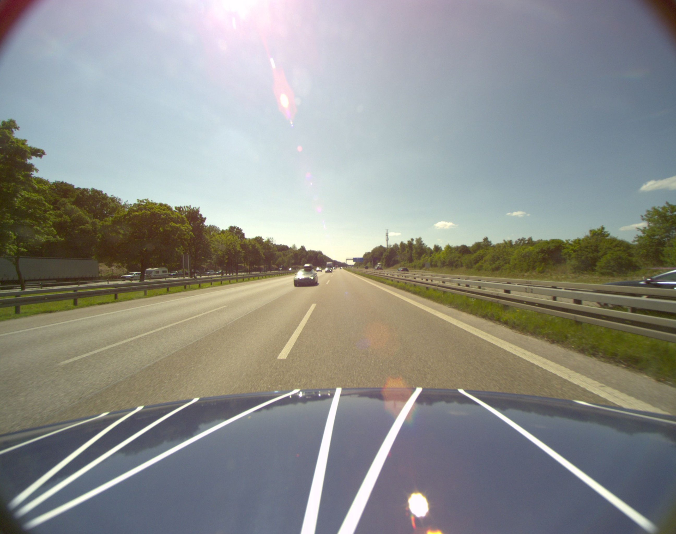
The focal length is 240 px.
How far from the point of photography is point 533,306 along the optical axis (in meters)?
8.33

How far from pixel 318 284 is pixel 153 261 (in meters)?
19.8

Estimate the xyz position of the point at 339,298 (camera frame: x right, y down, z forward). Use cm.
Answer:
(-1, 151, 1253)

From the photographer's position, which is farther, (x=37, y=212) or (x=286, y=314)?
(x=37, y=212)

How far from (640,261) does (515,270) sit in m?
16.1

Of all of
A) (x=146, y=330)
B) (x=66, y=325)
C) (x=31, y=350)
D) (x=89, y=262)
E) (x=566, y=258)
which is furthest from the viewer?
(x=89, y=262)

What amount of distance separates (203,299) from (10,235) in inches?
552

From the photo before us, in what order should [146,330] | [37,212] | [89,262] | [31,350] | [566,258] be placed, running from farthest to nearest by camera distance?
[89,262] → [566,258] → [37,212] → [146,330] → [31,350]

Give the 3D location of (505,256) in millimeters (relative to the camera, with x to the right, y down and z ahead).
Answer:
(32889, -2660, 47023)

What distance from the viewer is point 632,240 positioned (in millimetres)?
26578

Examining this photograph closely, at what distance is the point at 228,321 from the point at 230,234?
52.3 m

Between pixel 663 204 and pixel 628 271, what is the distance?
24.1 ft

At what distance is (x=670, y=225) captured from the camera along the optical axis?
2402 centimetres

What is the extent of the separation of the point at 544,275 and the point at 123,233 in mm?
59407

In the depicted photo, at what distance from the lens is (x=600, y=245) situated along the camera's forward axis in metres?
30.2

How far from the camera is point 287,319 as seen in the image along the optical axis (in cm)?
775

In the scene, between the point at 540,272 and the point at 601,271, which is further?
the point at 540,272

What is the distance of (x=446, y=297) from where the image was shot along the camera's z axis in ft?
32.1

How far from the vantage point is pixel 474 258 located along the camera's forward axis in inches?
2267

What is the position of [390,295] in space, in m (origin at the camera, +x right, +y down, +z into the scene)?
(2.72, 1.41, 12.74)

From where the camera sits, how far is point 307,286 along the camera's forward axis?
20279 mm

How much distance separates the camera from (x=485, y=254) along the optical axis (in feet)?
178

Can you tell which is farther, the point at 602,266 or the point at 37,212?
the point at 602,266
